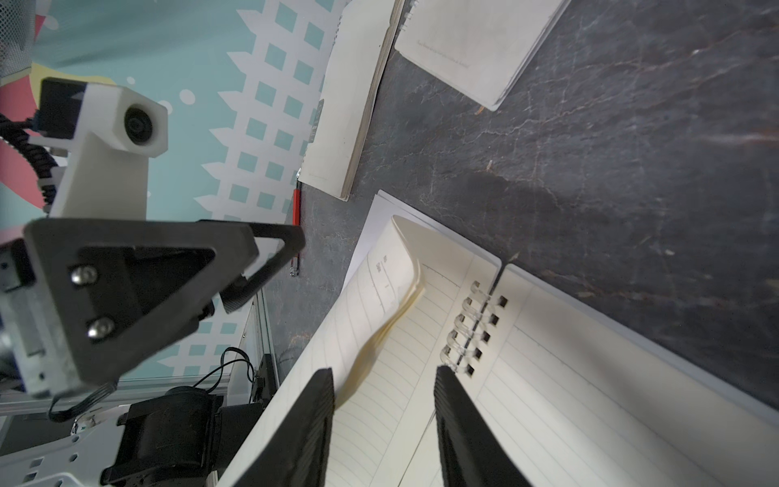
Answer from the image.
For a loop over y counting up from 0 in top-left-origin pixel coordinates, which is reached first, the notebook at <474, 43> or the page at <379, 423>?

the notebook

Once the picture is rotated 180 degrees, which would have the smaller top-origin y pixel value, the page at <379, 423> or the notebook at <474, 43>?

the page

